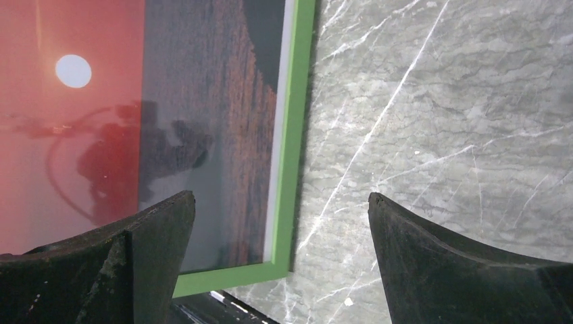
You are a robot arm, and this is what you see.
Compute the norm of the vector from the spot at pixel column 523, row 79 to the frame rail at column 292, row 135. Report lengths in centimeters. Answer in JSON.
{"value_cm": 21.4}
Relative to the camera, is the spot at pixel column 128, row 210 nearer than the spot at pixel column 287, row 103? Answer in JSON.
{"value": true}
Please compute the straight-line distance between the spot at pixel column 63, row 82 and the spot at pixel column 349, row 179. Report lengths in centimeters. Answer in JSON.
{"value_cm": 27.0}
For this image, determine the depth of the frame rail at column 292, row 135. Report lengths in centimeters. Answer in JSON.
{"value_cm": 33.3}
